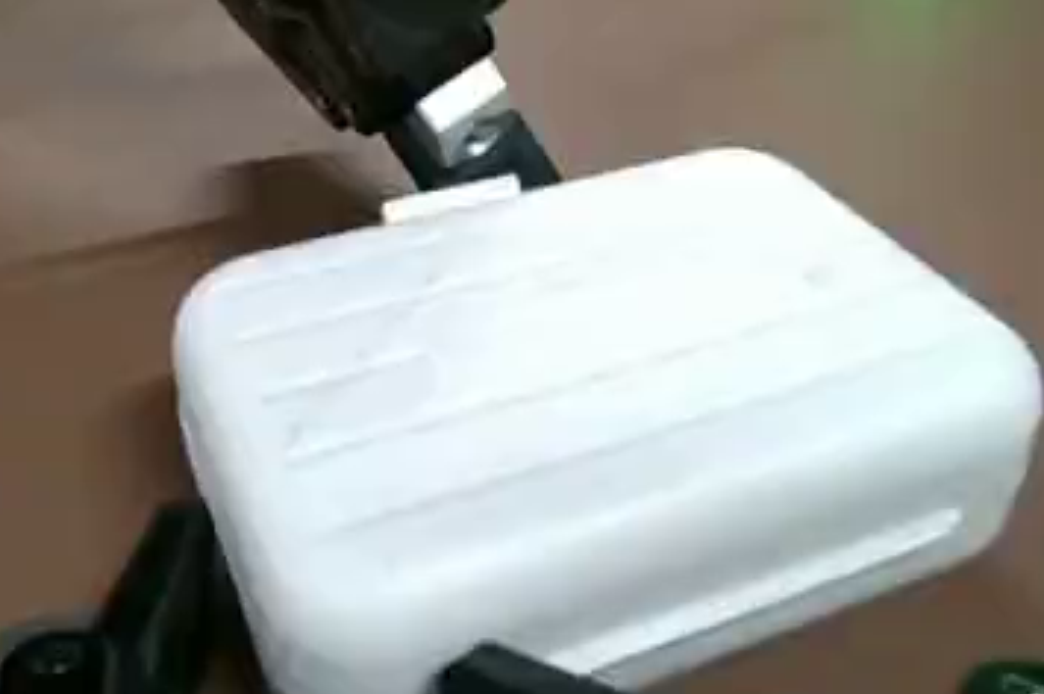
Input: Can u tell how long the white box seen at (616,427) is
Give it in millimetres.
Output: I'd put the white box seen at (616,427) at 101 millimetres.
